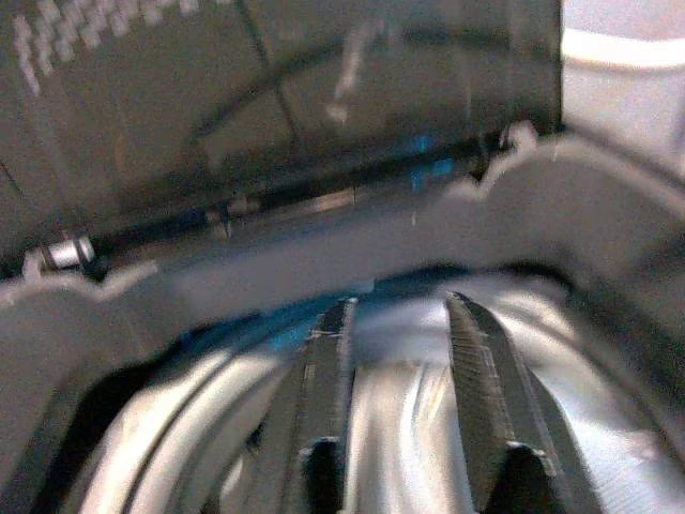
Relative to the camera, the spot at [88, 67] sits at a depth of 10.2 inches.
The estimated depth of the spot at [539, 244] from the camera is 12.7 inches.
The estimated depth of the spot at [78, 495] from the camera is 11.5 inches.
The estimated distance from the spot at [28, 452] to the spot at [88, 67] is 9.3 inches.
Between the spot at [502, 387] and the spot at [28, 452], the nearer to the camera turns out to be the spot at [502, 387].
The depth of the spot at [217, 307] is 13.3 inches.
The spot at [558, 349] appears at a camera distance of 13.8 inches.
